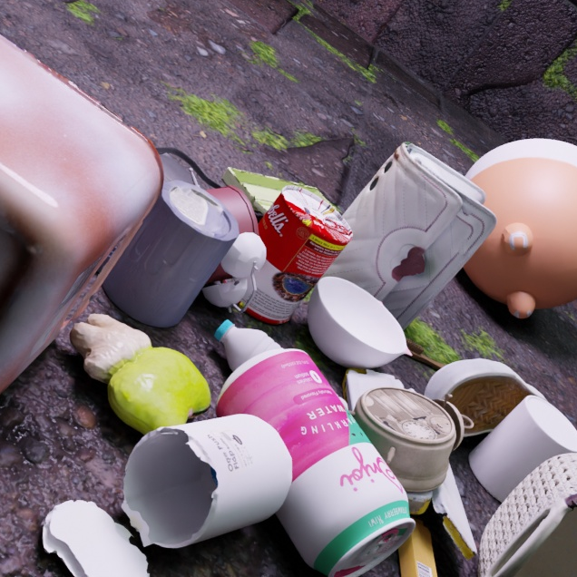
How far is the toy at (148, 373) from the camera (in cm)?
62.6
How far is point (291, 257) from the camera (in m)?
0.809
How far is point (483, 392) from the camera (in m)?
0.872
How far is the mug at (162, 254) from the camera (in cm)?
72.8
